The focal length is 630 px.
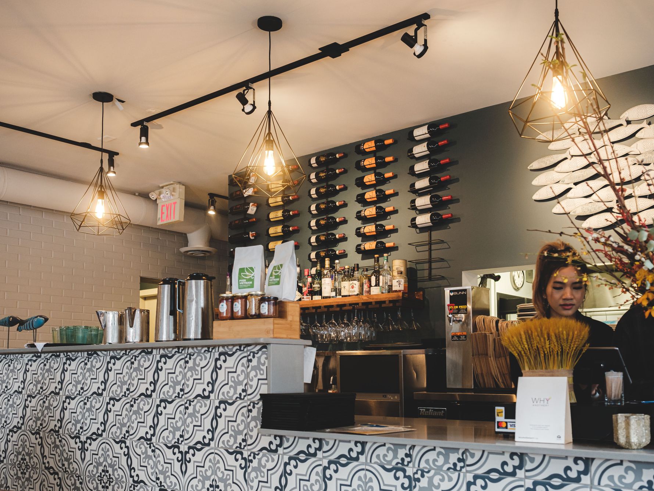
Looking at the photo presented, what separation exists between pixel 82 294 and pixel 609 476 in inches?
256

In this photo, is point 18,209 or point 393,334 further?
point 18,209

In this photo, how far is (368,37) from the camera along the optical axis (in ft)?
12.6

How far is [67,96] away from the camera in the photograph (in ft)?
15.7

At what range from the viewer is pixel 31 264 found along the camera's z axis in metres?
6.71

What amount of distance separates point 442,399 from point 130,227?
464cm

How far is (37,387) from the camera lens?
3369 mm

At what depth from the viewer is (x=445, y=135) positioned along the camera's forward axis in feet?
16.7

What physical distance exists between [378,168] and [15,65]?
2.87 metres

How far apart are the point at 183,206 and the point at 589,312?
427 centimetres

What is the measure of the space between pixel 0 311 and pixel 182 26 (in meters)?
4.09

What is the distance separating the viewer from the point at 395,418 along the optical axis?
282 cm

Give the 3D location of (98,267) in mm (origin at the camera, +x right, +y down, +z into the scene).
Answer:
(-2622, 254, 7288)

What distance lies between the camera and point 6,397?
3.59m

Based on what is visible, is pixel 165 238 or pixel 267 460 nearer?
pixel 267 460

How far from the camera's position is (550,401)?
1.69 metres

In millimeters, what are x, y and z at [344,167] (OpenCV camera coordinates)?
(158, -708, 5765)

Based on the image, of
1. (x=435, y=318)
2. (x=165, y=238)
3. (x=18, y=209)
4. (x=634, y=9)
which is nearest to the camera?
(x=634, y=9)

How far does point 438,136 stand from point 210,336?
2.98 metres

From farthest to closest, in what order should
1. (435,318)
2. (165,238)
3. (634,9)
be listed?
1. (165,238)
2. (435,318)
3. (634,9)

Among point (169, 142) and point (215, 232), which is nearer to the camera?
point (169, 142)

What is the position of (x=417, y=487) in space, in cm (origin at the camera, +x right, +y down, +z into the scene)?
(28, 74, 194)

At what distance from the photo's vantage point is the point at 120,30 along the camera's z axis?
3.86 m
